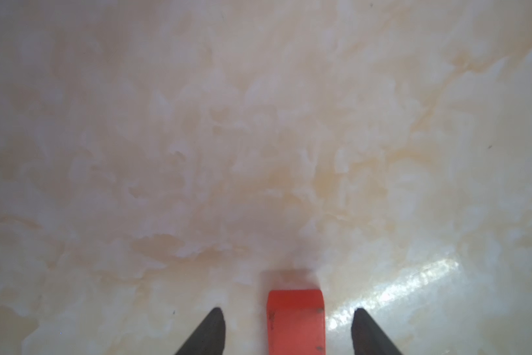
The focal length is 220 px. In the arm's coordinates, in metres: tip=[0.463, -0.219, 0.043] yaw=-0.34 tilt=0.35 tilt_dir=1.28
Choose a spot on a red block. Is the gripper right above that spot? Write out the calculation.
Red block: pixel (296, 313)
Where the gripper would land: (289, 297)
Gap right in the image ≈ 0.004 m
Gap up in the image ≈ -0.005 m
Image right, in the arm's axes = (cos(yaw), sin(yaw)) = (cos(-0.34), sin(-0.34)) = (0.943, -0.333)
Image up, in the arm's axes = (-sin(yaw), cos(yaw)) = (0.333, 0.943)
Move = gap right × image right + gap up × image up = 0.004 × (0.943, -0.333) + (-0.005) × (0.333, 0.943) = (0.002, -0.006) m
New position = tip + move = (0.463, -0.219) + (0.002, -0.006) = (0.465, -0.225) m
Length of the move = √(0.002² + (-0.006)²) = 0.006 m
Lined up (within 0.02 m)? 0.006 < 0.02, so yes
